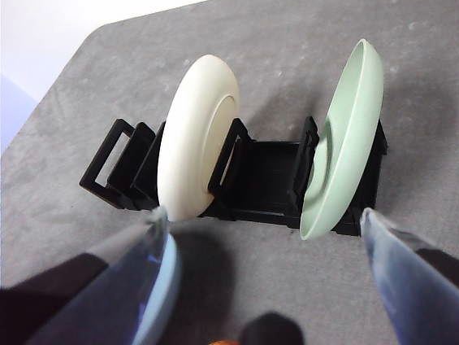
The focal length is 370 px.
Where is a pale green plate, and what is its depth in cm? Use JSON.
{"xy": [345, 141], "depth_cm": 26.7}
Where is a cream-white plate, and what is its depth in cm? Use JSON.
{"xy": [197, 146], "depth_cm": 35.8}
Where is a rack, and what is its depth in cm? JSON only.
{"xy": [260, 169], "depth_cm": 49.7}
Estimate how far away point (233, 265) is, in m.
0.436
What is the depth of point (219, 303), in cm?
41.7
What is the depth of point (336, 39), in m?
0.589
